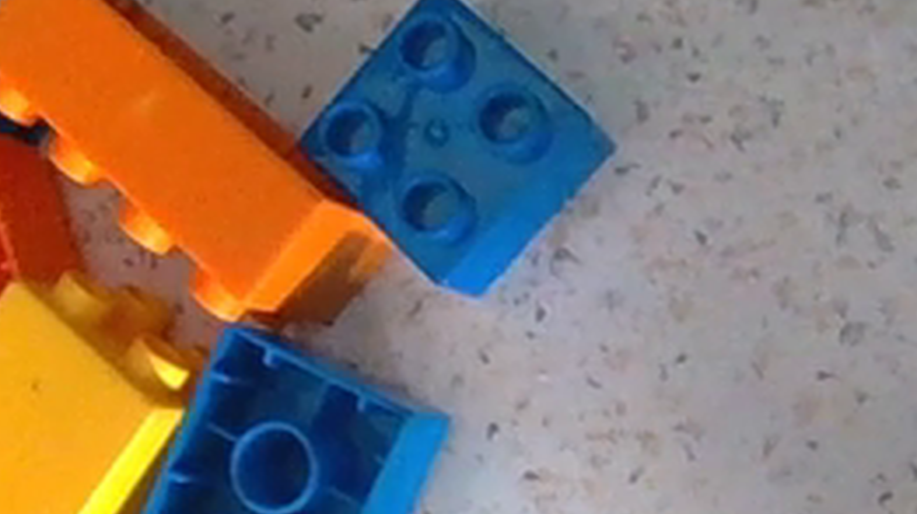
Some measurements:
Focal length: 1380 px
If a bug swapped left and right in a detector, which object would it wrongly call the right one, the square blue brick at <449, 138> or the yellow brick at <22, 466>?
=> The yellow brick
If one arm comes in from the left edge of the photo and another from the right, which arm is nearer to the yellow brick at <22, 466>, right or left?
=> Left
